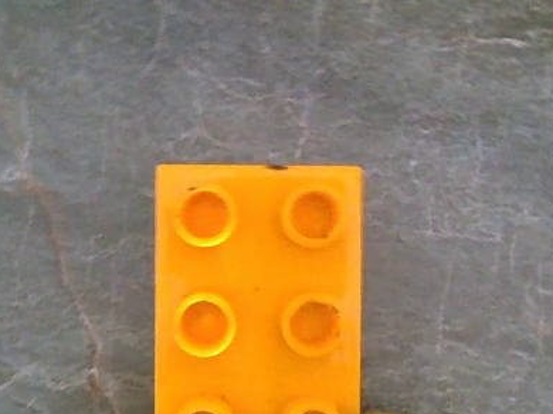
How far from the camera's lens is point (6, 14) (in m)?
0.095

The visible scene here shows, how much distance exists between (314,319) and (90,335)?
3.9 cm

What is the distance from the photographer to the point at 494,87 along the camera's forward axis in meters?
0.098

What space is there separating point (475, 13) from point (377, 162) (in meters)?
0.031

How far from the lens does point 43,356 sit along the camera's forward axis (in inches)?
3.60

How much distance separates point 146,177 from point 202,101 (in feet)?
0.053

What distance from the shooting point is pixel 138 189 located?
9.4cm

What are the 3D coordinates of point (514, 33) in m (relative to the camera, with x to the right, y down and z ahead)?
(0.041, -0.030, 0.099)

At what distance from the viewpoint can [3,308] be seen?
92 mm

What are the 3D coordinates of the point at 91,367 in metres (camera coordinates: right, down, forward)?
(-0.031, 0.027, 0.092)

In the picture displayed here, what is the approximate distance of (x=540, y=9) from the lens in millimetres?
99

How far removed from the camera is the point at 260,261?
82mm

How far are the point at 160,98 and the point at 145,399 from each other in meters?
0.051

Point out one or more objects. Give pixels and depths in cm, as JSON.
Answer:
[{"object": "yellow-orange two-by-four lego", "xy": [257, 366], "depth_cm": 8.2}]

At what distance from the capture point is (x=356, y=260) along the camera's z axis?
0.273ft
